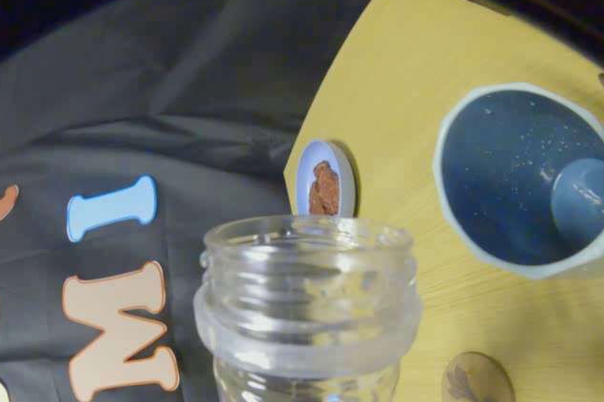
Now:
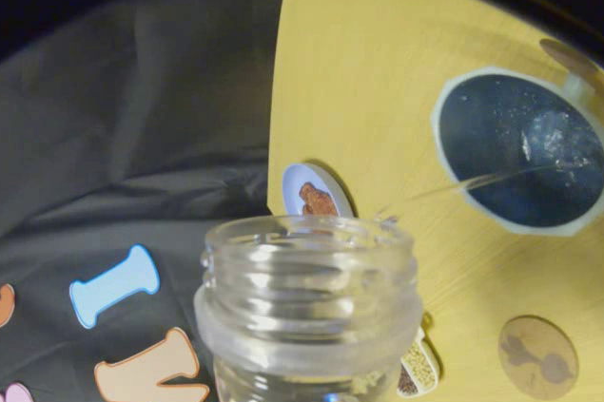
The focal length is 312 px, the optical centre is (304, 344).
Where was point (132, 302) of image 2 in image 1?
[122, 227]
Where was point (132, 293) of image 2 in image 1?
[126, 218]
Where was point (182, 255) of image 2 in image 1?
[186, 194]
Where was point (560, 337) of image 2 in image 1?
[504, 382]
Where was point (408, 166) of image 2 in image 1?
[423, 172]
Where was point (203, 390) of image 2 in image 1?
[160, 328]
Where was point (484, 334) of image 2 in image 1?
[435, 358]
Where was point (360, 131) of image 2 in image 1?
[393, 126]
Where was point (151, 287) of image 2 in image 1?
[145, 217]
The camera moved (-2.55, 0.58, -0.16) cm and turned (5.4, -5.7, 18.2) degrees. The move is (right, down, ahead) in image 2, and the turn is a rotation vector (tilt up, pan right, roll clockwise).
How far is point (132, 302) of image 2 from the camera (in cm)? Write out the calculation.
Match in image 1: (122, 227)
Lens distortion: too large to triangulate
Estimated depth ≈ 74.8 cm
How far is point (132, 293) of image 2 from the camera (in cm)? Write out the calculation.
Match in image 1: (126, 218)
Lens distortion: too large to triangulate
Estimated depth ≈ 75.1 cm
